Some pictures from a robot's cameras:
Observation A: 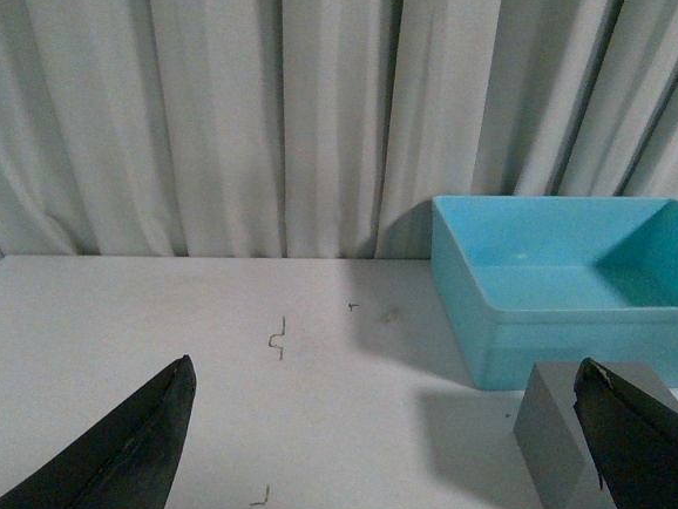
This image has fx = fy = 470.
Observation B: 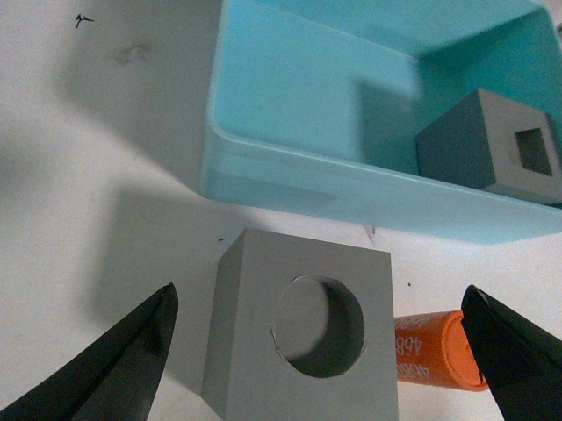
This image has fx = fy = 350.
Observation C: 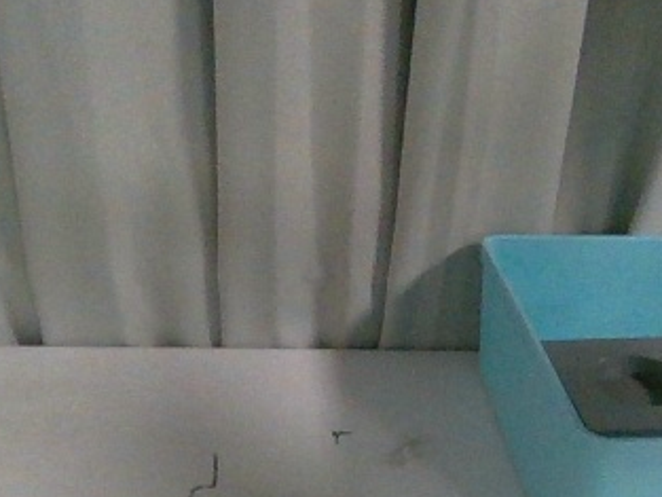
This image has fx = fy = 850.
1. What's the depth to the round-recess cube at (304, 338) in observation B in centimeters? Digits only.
18.1
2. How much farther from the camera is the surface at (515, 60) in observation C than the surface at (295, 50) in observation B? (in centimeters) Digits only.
18.3
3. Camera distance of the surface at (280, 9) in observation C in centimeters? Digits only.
51.1
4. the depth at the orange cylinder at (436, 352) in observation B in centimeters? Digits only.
20.0
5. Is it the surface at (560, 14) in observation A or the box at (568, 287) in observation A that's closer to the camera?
surface at (560, 14) in observation A
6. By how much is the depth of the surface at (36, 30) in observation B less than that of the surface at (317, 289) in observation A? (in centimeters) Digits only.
32.2
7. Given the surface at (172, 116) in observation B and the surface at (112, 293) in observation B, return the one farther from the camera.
surface at (172, 116) in observation B
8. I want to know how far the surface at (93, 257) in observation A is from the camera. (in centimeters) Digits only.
64.2
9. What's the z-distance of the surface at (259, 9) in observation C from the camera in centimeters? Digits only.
51.1
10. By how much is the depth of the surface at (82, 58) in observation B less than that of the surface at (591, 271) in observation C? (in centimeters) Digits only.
33.6
